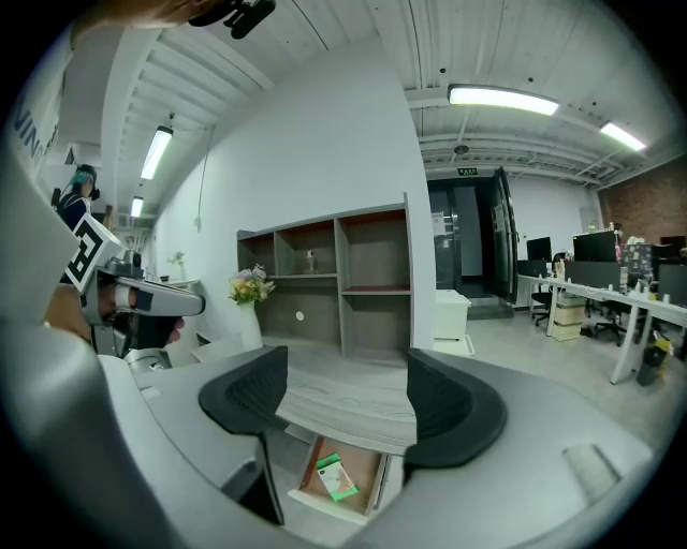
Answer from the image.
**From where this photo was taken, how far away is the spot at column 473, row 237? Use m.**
2.665 meters.

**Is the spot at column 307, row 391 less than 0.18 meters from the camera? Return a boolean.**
False

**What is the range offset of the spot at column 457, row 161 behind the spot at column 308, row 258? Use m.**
1.478 meters.

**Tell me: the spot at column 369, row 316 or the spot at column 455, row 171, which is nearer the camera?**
The spot at column 369, row 316.

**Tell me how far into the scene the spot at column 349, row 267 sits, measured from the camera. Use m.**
0.667 meters.

